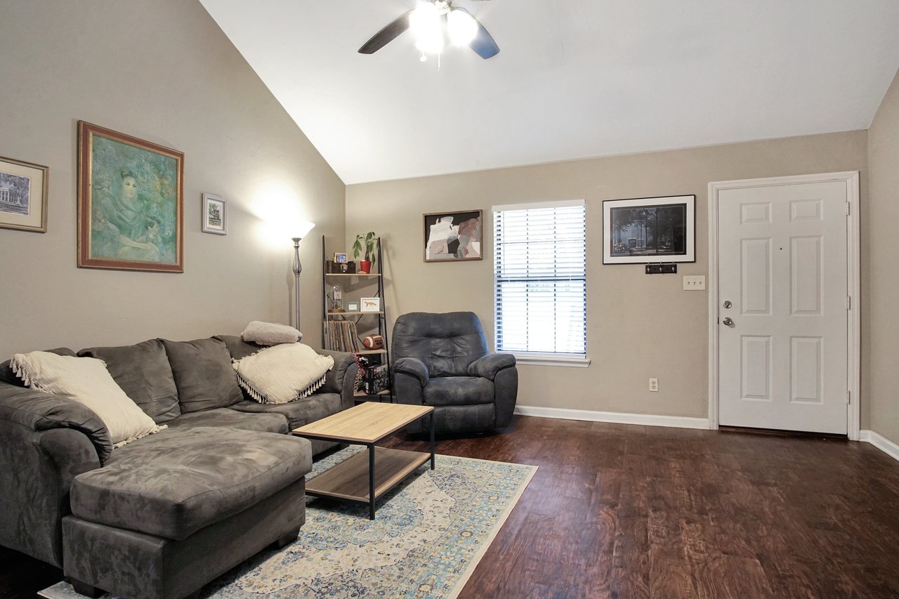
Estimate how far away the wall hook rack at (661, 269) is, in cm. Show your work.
Opposite edges: (645, 268), (677, 268)
Actual size ≈ 27.1 cm
Apparent size = 677 - 645 = 32 px
Focal length ≈ 480 px
Distance from the camera = focal length * actual size / apparent size = 480 * 27.1 / 32 = 406.5 cm
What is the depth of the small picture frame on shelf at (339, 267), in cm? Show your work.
Opposite edges: (326, 266), (357, 267)
Actual size ≈ 30.2 cm
Apparent size = sqrt((357 - 326)^2 + (267 - 266)^2) = 31 px
Distance from the camera = focal length * actual size / apparent size = 480 * 30.2 / 31 = 467.6 cm
